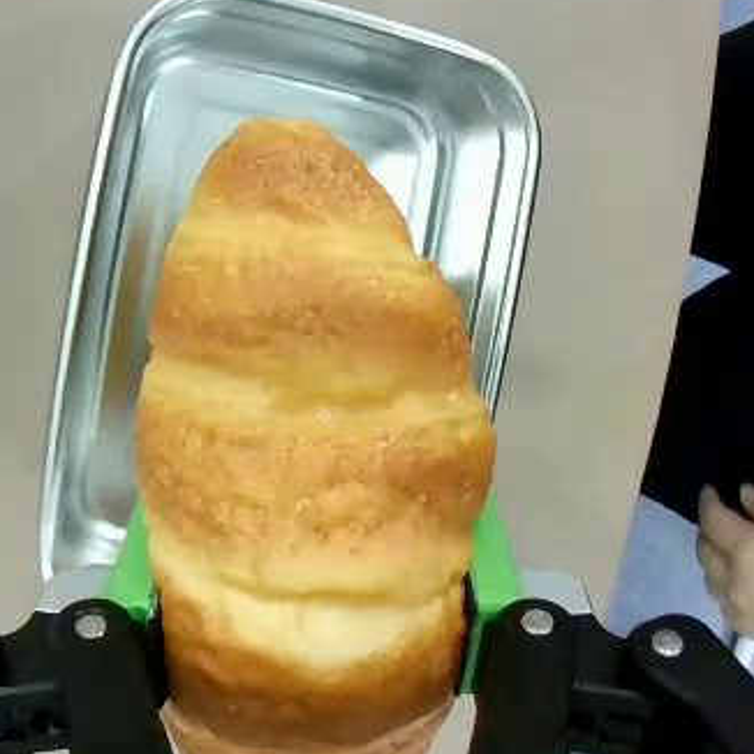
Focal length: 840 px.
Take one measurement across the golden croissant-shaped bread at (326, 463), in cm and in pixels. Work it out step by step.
Actual size ≈ 4.8 cm
Edges: (137, 463), (491, 463)
Size in pixels = 491 - 137 = 354 px
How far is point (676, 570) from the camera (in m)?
1.465
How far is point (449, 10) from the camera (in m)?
0.291
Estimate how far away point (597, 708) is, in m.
0.092
